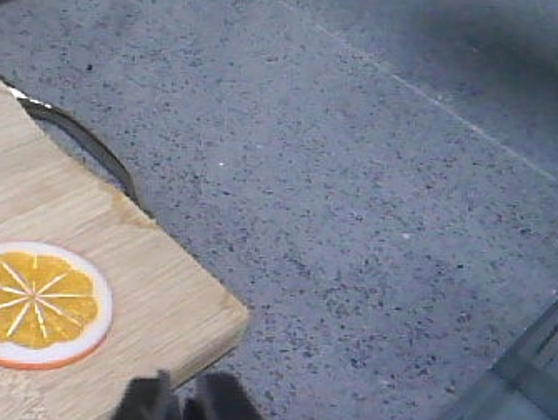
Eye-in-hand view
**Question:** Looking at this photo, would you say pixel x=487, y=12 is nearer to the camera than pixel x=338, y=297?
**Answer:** no

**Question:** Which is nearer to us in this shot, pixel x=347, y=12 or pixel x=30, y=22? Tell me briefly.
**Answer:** In the comparison between pixel x=347, y=12 and pixel x=30, y=22, the closer to the camera is pixel x=30, y=22.

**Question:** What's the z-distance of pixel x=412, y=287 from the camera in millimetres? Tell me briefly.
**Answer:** From where the picture was taken, pixel x=412, y=287 is about 366 mm away.

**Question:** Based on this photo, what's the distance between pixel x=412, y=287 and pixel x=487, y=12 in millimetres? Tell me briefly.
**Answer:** The distance separating pixel x=412, y=287 and pixel x=487, y=12 is roughly 288 mm.

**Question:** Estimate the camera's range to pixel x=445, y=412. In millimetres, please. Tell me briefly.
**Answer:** In camera coordinates, pixel x=445, y=412 has a depth of 321 mm.

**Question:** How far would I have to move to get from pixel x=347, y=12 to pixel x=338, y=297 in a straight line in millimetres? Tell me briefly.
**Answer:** The vector from pixel x=347, y=12 to pixel x=338, y=297 has a length of 249 mm.

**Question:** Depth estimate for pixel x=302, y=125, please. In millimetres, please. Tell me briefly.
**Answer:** Pixel x=302, y=125 has a depth from the camera of 434 mm.

